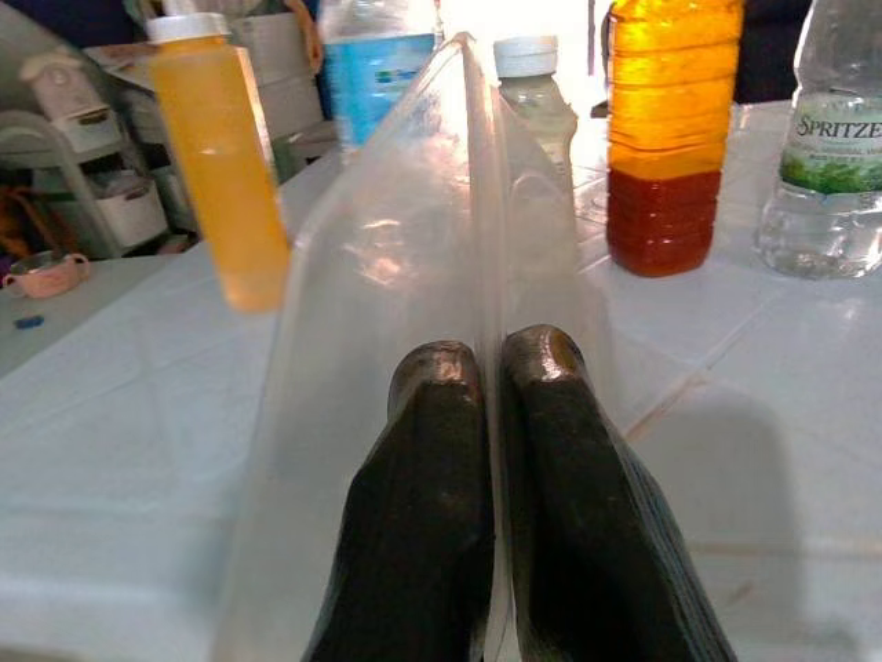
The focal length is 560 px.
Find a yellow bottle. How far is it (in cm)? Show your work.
Location: (203, 82)
Opposite edges: (182, 173), (267, 148)
Span in pixels = √((267 - 182)² + (173 - 148)²) = 89 px
Actual span ≈ 5.0 cm
Distance = focal length × actual span / span in pixels = 560 × 5.0 / 89 = 31.5 cm
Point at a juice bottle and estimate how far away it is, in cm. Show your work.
Location: (675, 47)
Opposite edges: (609, 136), (725, 139)
Span in pixels = √((725 - 609)² + (139 - 136)²) = 116 px
Actual span ≈ 6.0 cm
Distance = focal length × actual span / span in pixels = 560 × 6.0 / 116 = 29.0 cm
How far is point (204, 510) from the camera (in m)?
0.20
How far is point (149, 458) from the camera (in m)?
0.23
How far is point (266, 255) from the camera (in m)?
0.34
